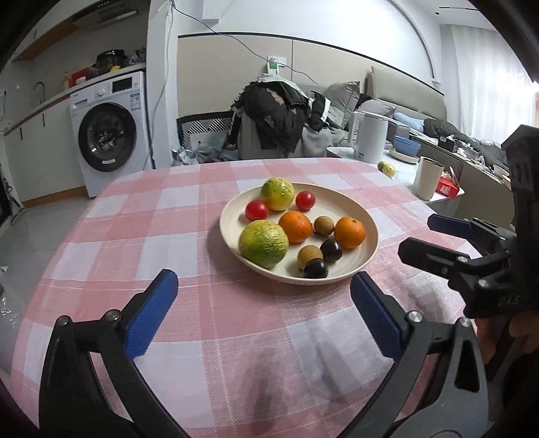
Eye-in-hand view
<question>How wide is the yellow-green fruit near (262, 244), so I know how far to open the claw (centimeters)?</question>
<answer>5.4cm</answer>
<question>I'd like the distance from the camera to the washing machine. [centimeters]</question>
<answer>113.9cm</answer>
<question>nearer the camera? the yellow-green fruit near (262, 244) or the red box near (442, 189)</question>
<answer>The yellow-green fruit</answer>
